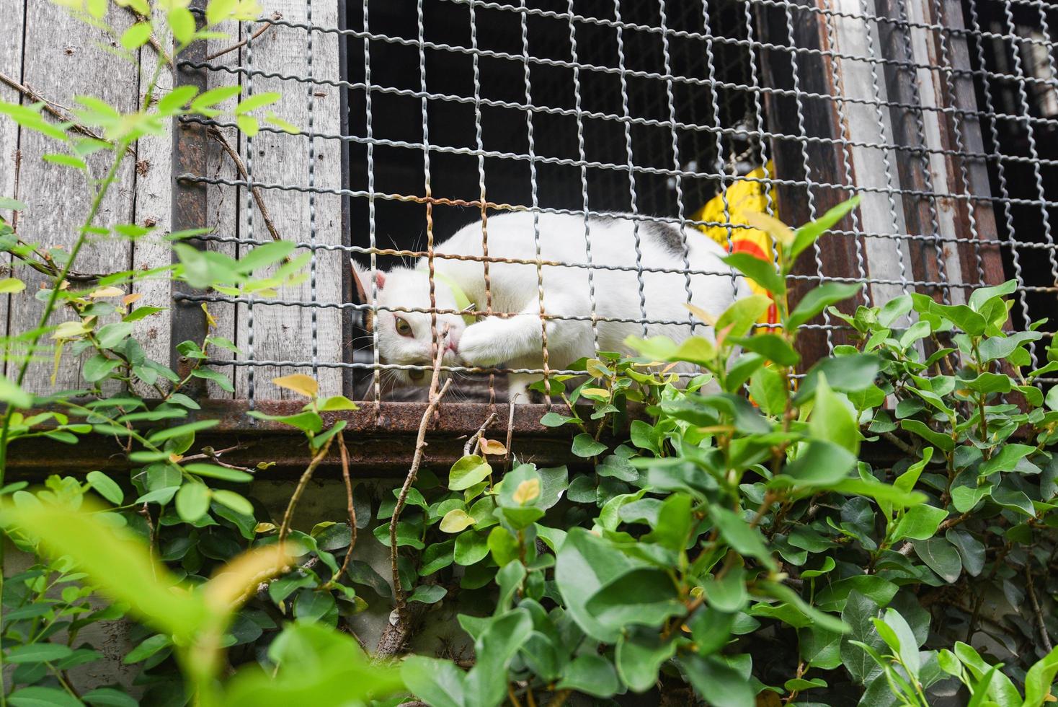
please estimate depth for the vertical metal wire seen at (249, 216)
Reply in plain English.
The picture puts the vertical metal wire seen at (249, 216) at a depth of 1020 mm.
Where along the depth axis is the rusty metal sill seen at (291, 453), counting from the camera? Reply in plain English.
The camera depth at the rusty metal sill seen at (291, 453) is 979 mm.
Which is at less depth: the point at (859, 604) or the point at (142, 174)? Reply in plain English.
Of the point at (859, 604) and the point at (142, 174), the shallower in depth is the point at (859, 604).
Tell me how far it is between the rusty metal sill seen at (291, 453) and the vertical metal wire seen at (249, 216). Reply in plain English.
The vector from the rusty metal sill seen at (291, 453) to the vertical metal wire seen at (249, 216) has a length of 234 mm.
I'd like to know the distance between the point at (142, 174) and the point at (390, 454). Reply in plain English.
The point at (142, 174) and the point at (390, 454) sit about 400 mm from each other.
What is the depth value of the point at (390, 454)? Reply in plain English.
The distance from the camera to the point at (390, 454) is 1004 mm.
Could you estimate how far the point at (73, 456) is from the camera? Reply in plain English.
The distance between the lens and the point at (73, 456) is 932 mm.
